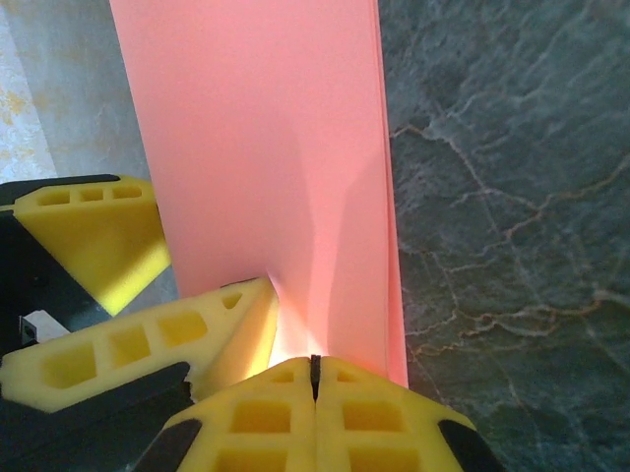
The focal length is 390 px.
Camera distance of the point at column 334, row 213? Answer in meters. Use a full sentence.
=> Seen from the camera, the point at column 334, row 213 lies at a depth of 0.08 meters.
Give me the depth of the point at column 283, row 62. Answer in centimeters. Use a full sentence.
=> Relative to the camera, the point at column 283, row 62 sits at a depth of 8 centimeters.
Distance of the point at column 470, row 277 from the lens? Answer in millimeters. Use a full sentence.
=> Looking through the camera, the point at column 470, row 277 is about 64 millimeters away.
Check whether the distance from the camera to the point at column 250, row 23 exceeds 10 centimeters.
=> Nope
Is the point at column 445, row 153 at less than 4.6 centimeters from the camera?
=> Nope
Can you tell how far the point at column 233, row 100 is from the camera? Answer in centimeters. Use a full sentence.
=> The point at column 233, row 100 is at a depth of 9 centimeters.
